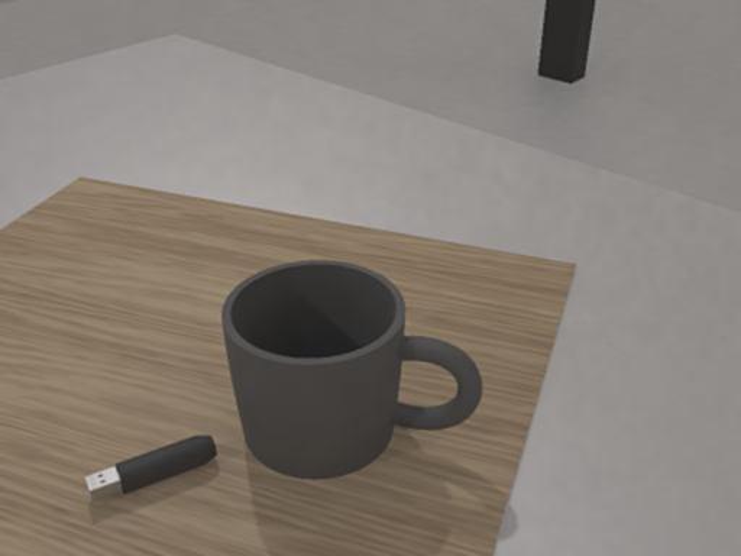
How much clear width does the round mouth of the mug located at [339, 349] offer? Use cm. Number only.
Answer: 6.6
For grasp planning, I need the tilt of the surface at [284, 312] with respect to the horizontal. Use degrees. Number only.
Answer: 87
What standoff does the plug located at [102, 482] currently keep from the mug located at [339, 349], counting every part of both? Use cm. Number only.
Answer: 1.3
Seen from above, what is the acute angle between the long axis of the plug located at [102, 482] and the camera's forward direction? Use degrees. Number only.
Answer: 61
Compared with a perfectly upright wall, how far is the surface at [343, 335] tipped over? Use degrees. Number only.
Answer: 4
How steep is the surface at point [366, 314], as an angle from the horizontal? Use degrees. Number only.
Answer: 87
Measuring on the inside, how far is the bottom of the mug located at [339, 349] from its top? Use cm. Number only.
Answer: 5.9
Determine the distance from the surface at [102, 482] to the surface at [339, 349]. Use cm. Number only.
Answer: 11.6
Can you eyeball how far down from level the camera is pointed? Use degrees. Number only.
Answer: 32
